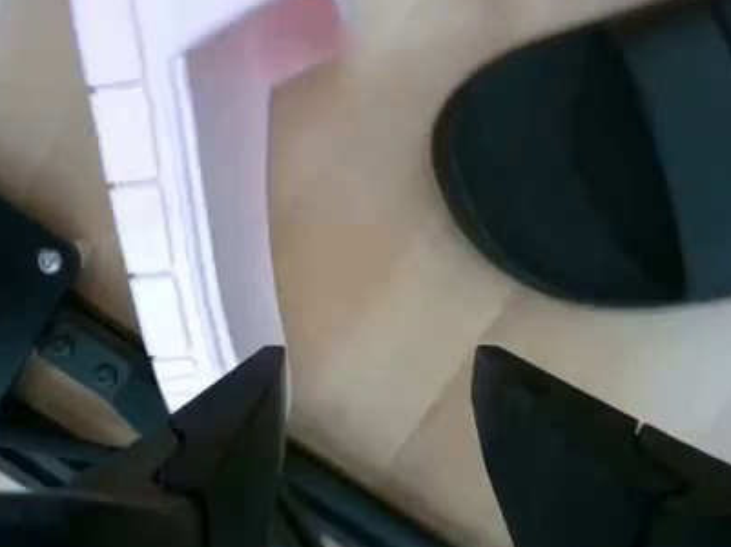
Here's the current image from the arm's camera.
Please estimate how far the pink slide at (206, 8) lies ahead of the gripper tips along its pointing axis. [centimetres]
5.2 centimetres.
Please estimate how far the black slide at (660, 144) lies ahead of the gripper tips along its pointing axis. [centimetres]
7.6 centimetres.
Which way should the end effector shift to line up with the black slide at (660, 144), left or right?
Right.
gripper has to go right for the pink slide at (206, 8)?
Nope.
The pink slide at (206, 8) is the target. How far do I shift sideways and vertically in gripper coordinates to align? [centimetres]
Left 3.4 centimetres, up 6.5 centimetres.
